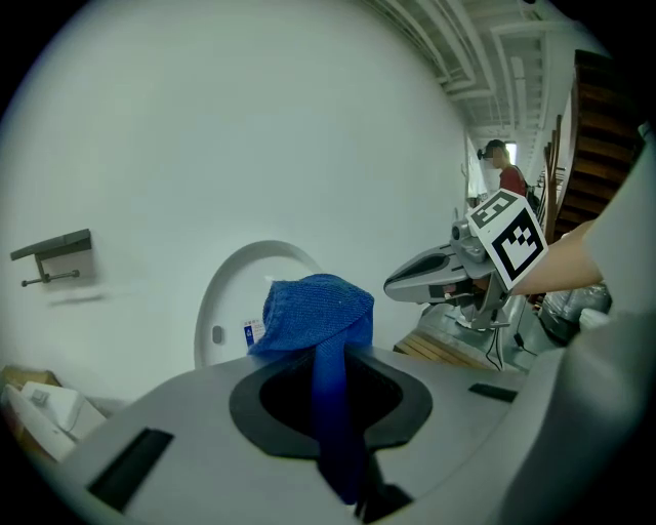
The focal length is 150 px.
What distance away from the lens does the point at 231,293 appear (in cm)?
29.8

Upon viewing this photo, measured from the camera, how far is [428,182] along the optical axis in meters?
0.812

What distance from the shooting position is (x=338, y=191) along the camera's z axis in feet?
1.588

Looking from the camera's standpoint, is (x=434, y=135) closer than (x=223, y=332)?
No

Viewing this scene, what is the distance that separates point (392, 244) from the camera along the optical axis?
0.709 m

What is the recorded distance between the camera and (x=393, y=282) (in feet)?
0.641

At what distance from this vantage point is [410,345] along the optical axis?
1.048 meters

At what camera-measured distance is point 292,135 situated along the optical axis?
35.7cm

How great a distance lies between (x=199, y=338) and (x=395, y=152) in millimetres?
936

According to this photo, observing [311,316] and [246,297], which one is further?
[246,297]

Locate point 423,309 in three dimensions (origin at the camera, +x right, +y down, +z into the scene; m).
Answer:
(0.850, 0.415, 1.229)

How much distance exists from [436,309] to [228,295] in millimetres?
1745

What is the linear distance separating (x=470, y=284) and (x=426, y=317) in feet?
4.788

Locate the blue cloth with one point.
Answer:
(313, 307)

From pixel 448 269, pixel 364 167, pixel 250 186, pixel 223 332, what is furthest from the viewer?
pixel 364 167

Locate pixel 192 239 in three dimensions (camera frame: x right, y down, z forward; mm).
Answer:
(-320, -55, 292)

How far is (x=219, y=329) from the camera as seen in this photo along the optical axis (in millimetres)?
277

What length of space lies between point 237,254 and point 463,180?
86.84 inches
